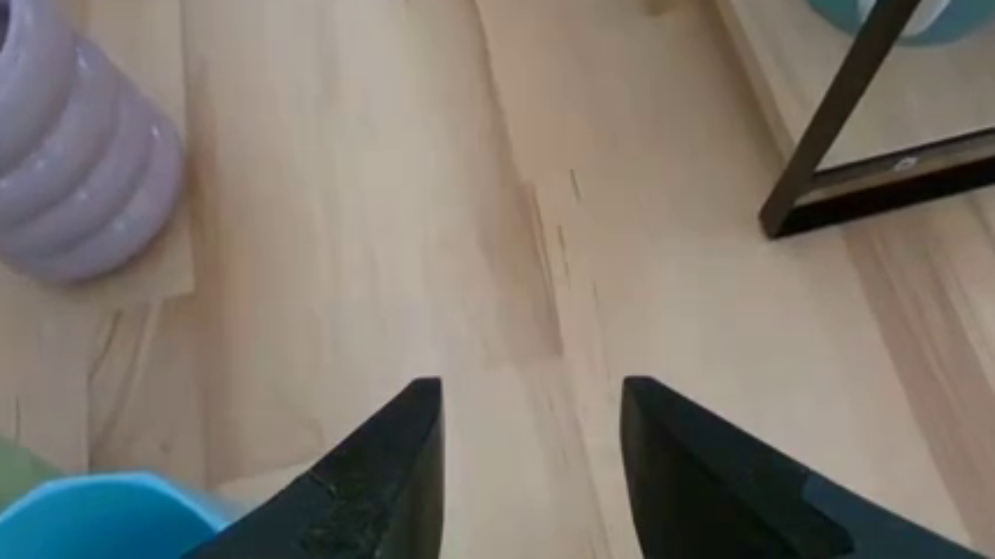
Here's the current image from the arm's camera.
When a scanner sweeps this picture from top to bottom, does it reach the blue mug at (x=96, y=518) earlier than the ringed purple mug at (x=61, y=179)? no
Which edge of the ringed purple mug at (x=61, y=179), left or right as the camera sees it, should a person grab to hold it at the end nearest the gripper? right
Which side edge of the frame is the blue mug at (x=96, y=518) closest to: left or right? left
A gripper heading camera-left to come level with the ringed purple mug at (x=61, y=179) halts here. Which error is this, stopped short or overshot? stopped short
